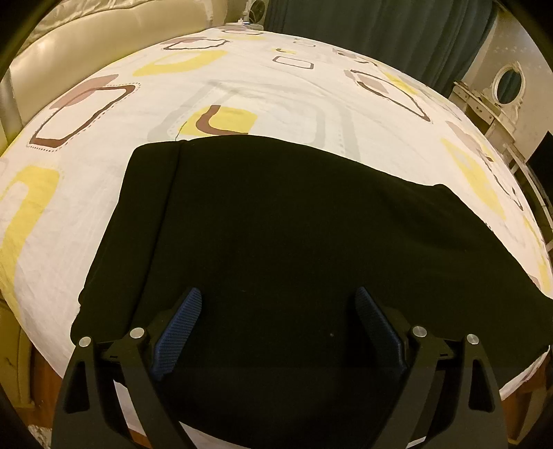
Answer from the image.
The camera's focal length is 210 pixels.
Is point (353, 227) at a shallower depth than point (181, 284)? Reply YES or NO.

NO.

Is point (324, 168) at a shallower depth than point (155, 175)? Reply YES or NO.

NO.

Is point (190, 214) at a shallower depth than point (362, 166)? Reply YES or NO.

YES.

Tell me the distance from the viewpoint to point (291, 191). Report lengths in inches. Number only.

5.8

